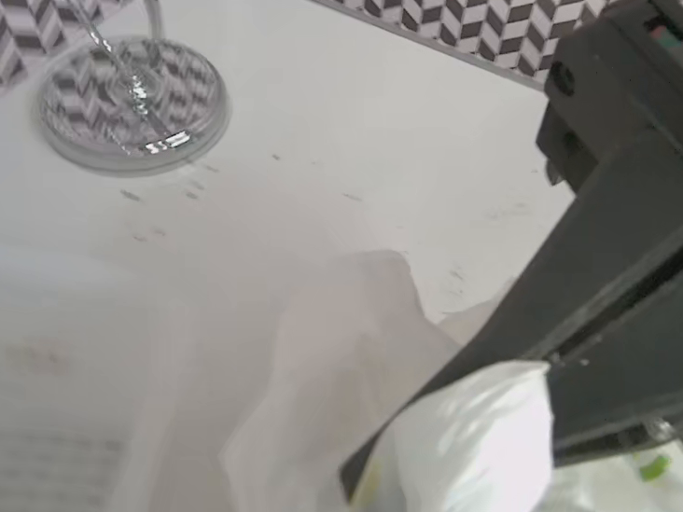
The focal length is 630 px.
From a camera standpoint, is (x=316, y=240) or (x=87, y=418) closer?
(x=87, y=418)

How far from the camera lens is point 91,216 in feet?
1.605

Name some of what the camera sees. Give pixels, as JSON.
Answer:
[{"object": "chrome wire stand", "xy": [129, 113]}]

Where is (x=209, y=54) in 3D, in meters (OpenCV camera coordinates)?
(-0.120, -0.179, 0.584)

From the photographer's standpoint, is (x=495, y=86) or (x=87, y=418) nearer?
(x=87, y=418)

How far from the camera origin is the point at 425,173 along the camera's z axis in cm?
51.9

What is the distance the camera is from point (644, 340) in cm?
10.1

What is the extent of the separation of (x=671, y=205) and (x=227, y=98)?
0.495 meters

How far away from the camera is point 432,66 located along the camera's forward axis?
0.596 meters

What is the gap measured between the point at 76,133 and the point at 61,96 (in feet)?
0.136

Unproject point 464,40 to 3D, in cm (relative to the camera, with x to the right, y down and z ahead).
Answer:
(14.1, -22.6, 66.8)

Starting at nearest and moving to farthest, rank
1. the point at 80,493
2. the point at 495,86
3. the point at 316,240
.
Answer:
the point at 80,493 → the point at 316,240 → the point at 495,86

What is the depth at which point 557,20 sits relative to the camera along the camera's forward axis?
602 mm

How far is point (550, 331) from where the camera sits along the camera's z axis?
0.106 meters

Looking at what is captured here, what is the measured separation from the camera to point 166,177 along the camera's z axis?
0.513 m

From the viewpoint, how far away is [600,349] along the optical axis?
105mm

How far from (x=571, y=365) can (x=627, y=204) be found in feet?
0.091

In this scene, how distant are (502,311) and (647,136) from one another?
0.039m
